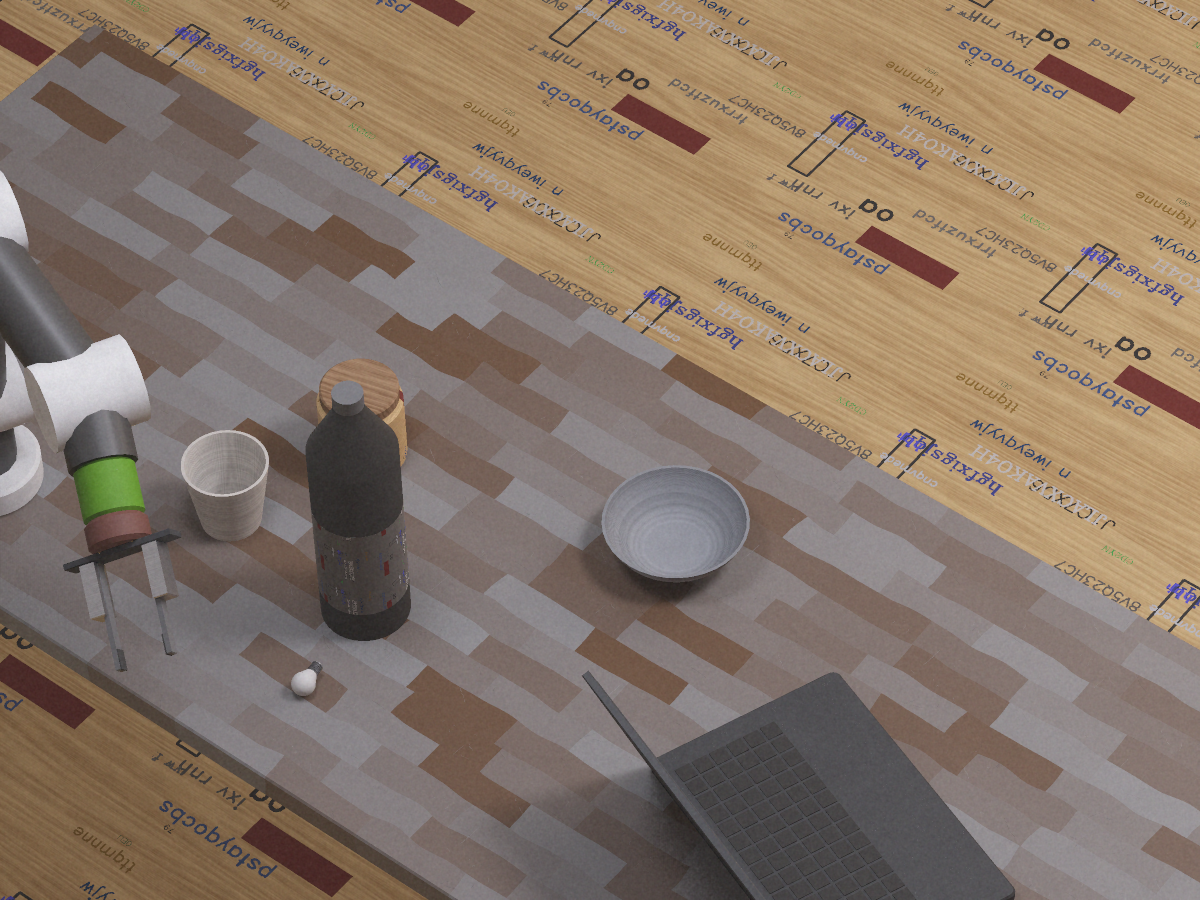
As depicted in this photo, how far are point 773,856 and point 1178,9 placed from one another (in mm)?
2112

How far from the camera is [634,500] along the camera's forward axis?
4692mm

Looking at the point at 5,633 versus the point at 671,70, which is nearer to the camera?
the point at 5,633

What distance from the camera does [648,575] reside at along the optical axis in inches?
181.48

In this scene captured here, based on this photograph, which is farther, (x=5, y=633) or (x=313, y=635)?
(x=5, y=633)

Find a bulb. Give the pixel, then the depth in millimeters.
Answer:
(306,679), 4552 millimeters

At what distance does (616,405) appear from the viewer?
189.21 inches

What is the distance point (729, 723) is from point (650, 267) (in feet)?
4.858

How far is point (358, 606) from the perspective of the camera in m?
4.571

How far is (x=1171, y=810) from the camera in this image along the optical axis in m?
4.458

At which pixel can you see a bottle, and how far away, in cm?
(358, 519), 447.4 cm

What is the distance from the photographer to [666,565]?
15.292 ft

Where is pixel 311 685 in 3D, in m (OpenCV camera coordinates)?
(-0.276, 0.225, 4.554)

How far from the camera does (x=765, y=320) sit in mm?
5855

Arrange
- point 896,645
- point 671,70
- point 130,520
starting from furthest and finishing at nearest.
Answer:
point 671,70 → point 896,645 → point 130,520

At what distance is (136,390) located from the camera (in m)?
4.314

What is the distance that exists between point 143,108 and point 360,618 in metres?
0.782

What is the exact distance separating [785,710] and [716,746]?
7.9cm

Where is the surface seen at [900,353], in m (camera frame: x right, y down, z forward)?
(0.367, -0.118, 5.815)
